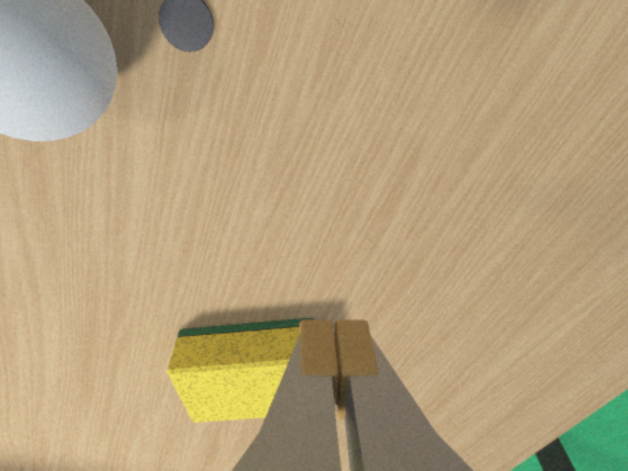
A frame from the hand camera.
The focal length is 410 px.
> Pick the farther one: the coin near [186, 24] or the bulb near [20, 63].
coin
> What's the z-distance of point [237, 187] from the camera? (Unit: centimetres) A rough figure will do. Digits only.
20
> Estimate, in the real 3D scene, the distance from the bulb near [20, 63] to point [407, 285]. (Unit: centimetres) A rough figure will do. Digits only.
21
